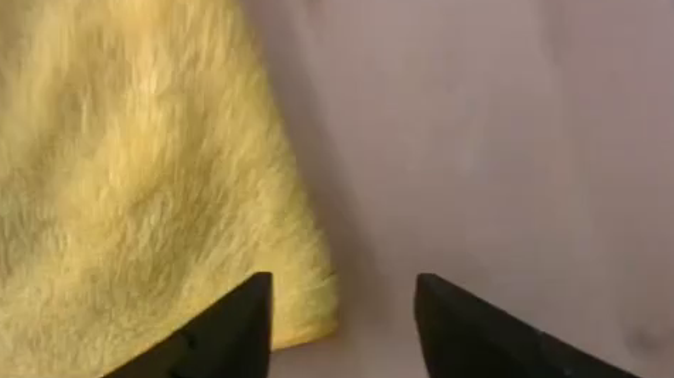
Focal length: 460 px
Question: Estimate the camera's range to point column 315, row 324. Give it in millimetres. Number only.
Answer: 145

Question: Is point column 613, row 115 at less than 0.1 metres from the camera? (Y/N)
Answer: N.

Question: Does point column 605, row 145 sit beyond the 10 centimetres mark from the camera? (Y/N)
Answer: Y.

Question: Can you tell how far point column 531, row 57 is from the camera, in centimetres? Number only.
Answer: 16.4

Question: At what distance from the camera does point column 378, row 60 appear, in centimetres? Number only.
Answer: 15.7

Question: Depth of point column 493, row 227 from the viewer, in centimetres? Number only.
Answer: 15.8

